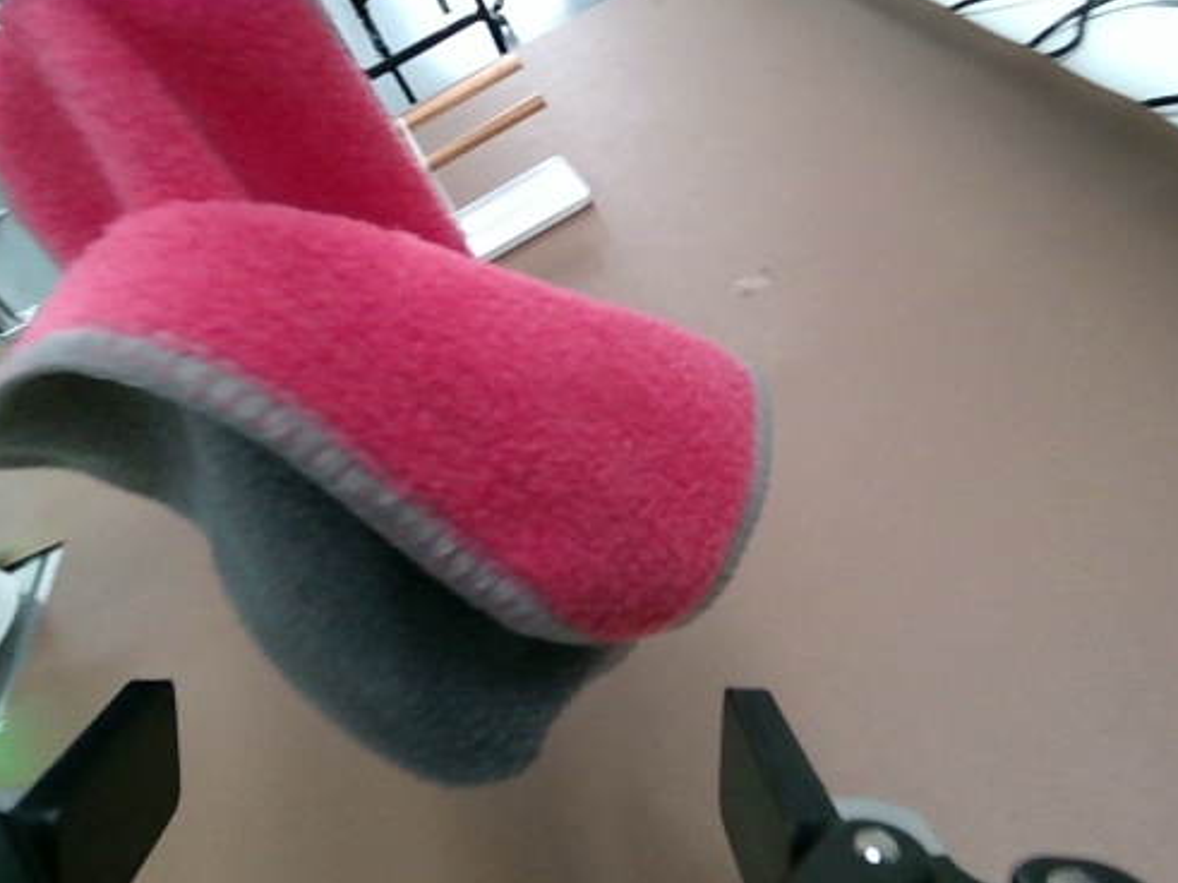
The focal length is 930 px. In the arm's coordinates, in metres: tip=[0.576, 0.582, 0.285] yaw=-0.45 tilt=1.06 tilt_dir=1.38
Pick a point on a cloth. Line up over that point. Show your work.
Cloth: pixel (394, 416)
Spot straight below the gripper: (458, 706)
Error right in the image ~ 0.025 m (measured parallel to the ground, though from here the point appears left of the landing spot)
Error up in the image ~ -0.001 m
Image right, in the arm's axes = (cos(yaw), sin(yaw)) = (cos(-0.45), sin(-0.45)) = (0.900, -0.435)
Image up, in the arm's axes = (-sin(yaw), cos(yaw)) = (0.435, 0.900)
Move = error right * image right + error up * image up = 0.025 * (0.900, -0.435) + (-0.001) * (0.435, 0.900) = (0.022, -0.012) m
Goal = tip + move = (0.576, 0.582) + (0.022, -0.012) = (0.598, 0.570) m
Length of the move = sqrt(0.022**2 + (-0.012)**2) = 0.025 m
Lined up to begin with (within 0.02 m)? 0.025 >= 0.02, so no
